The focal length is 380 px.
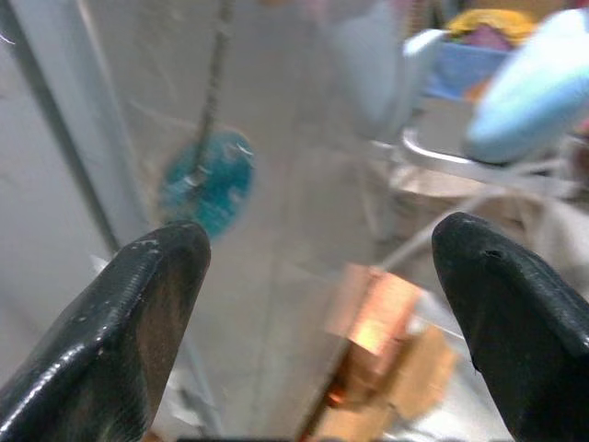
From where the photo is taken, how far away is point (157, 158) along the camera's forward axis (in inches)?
6.55

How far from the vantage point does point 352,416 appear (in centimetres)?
76.5

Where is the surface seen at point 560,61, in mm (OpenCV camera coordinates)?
(496, -299, 704)

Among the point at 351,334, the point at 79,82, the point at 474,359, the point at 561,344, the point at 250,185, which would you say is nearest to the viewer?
the point at 561,344

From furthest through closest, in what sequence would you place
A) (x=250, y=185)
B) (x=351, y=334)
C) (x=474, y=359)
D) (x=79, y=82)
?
(x=351, y=334) → (x=250, y=185) → (x=79, y=82) → (x=474, y=359)

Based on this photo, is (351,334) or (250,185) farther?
(351,334)

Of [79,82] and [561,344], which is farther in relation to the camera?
[79,82]

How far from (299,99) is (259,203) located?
7.8 centimetres

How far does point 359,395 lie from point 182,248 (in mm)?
807

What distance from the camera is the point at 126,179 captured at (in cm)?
15.7

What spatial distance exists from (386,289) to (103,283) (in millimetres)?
781

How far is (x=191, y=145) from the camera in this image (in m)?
0.180

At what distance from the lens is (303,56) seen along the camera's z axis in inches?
9.81

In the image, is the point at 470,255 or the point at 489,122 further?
the point at 489,122

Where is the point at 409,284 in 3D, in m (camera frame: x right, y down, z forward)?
(0.244, 0.141, 0.814)

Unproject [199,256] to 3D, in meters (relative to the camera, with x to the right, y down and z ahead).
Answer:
(-0.024, 0.009, 0.091)

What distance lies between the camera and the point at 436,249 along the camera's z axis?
9.3cm

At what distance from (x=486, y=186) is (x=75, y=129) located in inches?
33.39

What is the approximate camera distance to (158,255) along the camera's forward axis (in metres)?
0.071

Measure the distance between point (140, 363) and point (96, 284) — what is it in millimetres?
15

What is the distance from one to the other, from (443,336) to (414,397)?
16.9 centimetres

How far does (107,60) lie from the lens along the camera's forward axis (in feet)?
0.436

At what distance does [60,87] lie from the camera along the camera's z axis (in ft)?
0.436
